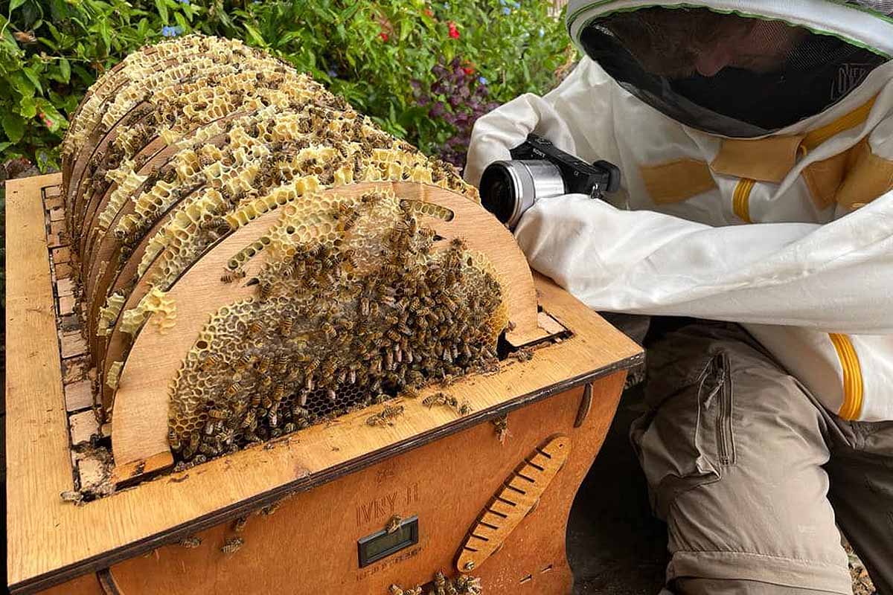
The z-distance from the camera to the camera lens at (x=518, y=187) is 0.78 m.
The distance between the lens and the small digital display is 0.66 m.
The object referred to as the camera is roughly 0.13 m long.
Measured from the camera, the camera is 0.80 m away.
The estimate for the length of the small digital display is 0.05 m.
